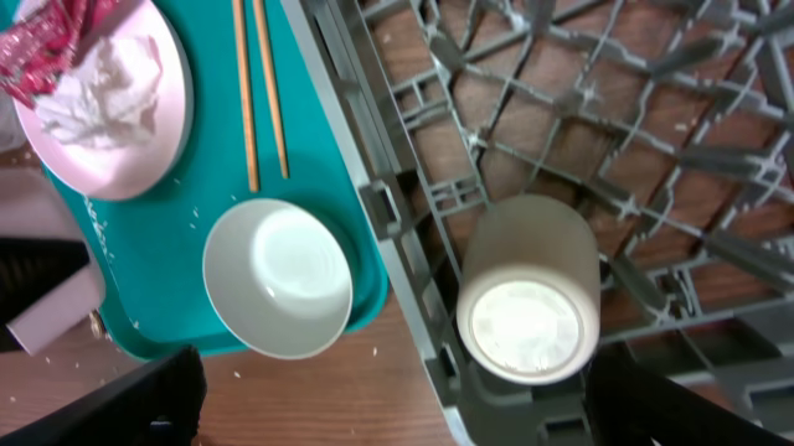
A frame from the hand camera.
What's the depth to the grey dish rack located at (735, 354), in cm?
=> In this image, the depth of the grey dish rack is roughly 22.7 cm.
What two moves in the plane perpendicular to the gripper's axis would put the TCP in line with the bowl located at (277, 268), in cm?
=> The in-plane displacement from the gripper axis to the bowl located at (277, 268) amounts to 9.7 cm to the left and 10.2 cm down.
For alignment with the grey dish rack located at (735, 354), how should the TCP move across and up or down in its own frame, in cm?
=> In gripper coordinates, pointing the fingers straight at the grey dish rack located at (735, 354) calls for a shift of 19.4 cm to the right and 9.2 cm down.
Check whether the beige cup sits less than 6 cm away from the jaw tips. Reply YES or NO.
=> NO
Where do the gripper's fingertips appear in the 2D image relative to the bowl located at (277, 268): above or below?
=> The gripper's fingertips appear below the bowl located at (277, 268) in the 2D image.
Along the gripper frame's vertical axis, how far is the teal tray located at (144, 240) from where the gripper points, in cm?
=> The up/down move of the end effector in its own frame that lines it up with the teal tray located at (144, 240) is 10.0 cm down.
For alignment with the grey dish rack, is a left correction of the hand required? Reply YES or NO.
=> NO
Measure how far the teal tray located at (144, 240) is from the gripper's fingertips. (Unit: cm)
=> From the end effector fingertips to the teal tray it is 36.3 cm.
